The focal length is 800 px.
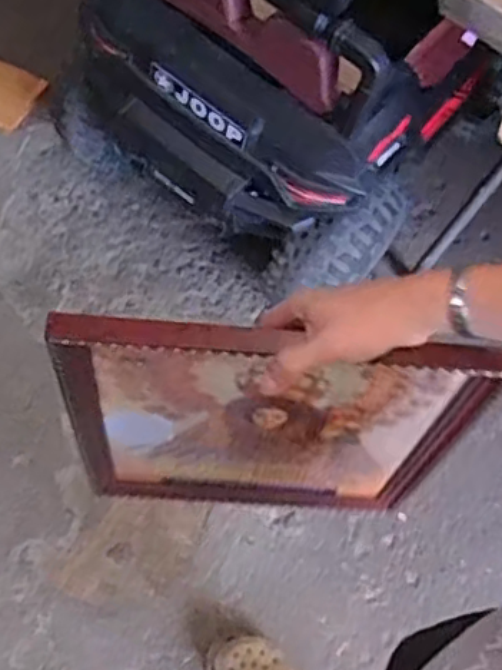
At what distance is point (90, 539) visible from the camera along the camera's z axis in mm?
1340

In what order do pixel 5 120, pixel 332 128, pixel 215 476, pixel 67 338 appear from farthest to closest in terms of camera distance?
pixel 5 120, pixel 332 128, pixel 215 476, pixel 67 338

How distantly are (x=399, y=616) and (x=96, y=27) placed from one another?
1.085m

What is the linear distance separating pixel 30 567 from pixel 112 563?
0.130m

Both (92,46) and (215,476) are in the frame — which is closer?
(215,476)

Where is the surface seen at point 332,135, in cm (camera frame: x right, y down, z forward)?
(11.8, -28.8, 114.4)

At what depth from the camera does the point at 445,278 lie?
1.823 ft

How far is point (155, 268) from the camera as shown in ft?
5.179

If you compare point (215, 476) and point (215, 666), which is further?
point (215, 666)

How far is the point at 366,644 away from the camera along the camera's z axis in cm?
134.7

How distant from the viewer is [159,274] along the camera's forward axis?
5.178 feet

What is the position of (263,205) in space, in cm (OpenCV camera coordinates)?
(2.0, -19.9, 122.1)

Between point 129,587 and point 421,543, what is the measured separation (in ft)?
1.700

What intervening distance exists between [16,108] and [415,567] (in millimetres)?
1213

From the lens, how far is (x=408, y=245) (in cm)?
171.7

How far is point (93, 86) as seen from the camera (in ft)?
4.240

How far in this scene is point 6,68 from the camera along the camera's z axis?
1.700 metres

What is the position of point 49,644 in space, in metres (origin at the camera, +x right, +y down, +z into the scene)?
(-0.315, 0.482, 1.276)

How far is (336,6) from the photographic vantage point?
1001 millimetres

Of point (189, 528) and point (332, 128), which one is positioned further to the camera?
point (189, 528)

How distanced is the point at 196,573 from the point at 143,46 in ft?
2.770

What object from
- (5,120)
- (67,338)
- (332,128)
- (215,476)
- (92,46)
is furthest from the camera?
(5,120)

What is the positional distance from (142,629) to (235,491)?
0.507m
